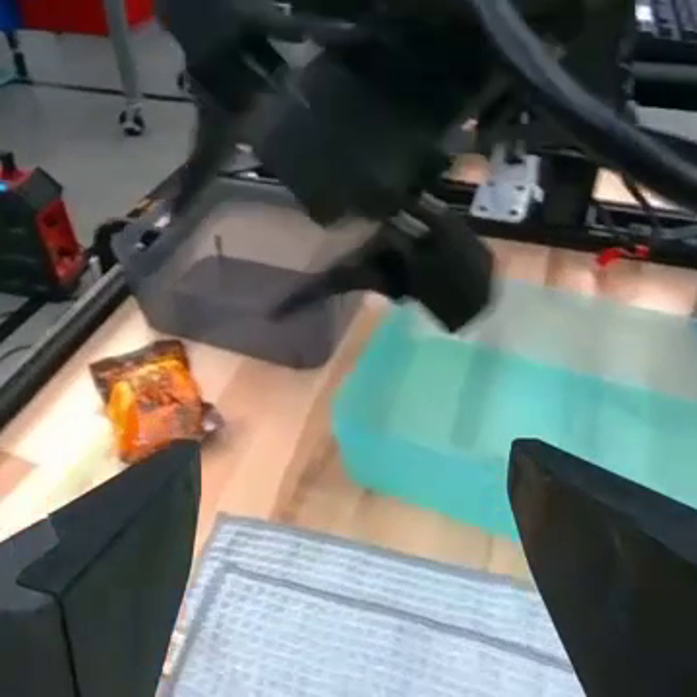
Operator: The container at 645,388 — how far ahead of the fingertips along the approach axis?
Robot: 34.0 cm
Operator: Does the container at 645,388 lie on the left-hand or right-hand side of the gripper?
Robot: right
